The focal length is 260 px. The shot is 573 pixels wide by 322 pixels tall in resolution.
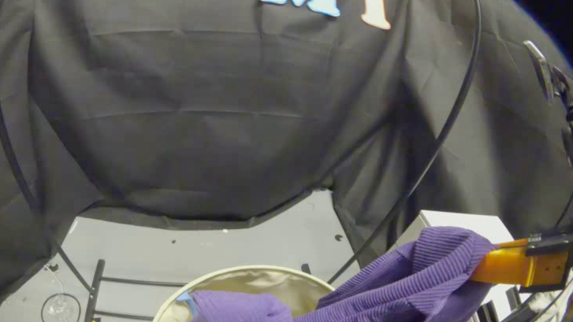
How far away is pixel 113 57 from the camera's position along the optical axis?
2.164 feet

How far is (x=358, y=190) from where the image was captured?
4.497ft

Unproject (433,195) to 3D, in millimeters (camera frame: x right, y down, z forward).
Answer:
(641, 135, 941)

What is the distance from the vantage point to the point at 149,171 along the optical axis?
3.010ft

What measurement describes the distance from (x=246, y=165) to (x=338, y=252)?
0.628 meters

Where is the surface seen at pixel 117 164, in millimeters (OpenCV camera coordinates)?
(-677, -2, 851)

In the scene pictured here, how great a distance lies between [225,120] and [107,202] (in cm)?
69.5

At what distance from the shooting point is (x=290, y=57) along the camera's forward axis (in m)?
0.915

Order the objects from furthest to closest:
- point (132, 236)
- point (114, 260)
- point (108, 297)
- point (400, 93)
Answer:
point (400, 93) > point (132, 236) > point (114, 260) > point (108, 297)

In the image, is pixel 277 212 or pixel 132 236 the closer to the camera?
pixel 132 236

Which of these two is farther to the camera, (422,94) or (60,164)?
(422,94)

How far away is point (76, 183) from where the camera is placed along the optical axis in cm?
78.3

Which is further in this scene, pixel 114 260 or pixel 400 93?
pixel 400 93

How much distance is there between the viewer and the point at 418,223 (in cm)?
55.0

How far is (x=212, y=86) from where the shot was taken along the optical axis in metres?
0.859

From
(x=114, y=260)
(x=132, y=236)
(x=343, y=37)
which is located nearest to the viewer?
(x=114, y=260)

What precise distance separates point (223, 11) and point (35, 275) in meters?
1.339

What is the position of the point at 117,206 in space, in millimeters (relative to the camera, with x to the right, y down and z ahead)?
(-753, 218, 928)

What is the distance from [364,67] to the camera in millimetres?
1071

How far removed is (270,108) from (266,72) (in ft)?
0.547

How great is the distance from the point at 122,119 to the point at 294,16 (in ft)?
2.626

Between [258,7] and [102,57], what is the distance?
1.963ft

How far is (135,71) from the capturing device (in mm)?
721
